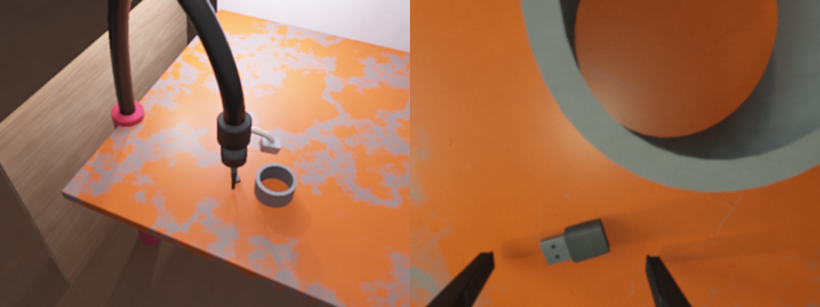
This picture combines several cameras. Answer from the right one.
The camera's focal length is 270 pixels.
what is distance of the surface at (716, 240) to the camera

12.5 centimeters

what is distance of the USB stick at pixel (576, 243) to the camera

11.1 centimeters

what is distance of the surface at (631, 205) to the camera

11.9 centimeters

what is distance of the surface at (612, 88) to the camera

11.0 centimeters

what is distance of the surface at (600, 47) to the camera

10.7 centimeters

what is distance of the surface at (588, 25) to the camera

10.5 centimeters

